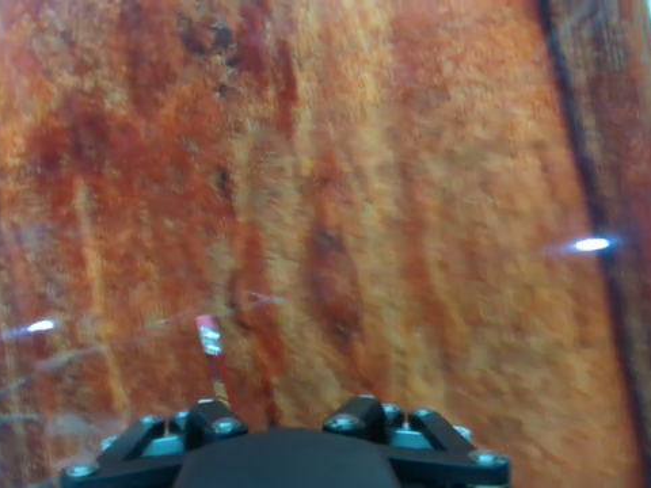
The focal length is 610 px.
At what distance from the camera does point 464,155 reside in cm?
37.4

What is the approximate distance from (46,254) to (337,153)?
0.633ft

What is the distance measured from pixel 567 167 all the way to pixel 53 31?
32.7 centimetres

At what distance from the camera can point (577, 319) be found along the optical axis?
0.372 metres

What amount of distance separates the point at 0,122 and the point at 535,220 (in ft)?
1.104

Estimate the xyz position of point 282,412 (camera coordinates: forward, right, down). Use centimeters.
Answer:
(37.7, -2.6, 10.4)

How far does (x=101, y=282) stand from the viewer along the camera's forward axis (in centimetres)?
37.8

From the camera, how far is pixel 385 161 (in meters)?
0.375

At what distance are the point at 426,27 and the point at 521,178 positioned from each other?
0.353 feet

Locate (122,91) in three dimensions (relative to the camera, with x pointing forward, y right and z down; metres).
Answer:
(0.379, -0.127, -0.096)

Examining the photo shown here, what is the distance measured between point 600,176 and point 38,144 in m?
0.344

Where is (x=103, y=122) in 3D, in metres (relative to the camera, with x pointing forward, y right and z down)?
(0.379, -0.139, -0.076)

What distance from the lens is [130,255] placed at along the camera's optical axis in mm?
378

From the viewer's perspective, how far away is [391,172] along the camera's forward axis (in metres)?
0.375

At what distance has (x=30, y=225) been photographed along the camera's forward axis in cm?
38.0

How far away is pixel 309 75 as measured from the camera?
14.82 inches

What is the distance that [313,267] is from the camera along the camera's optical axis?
1.234ft

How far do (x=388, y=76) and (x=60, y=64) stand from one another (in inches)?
8.10
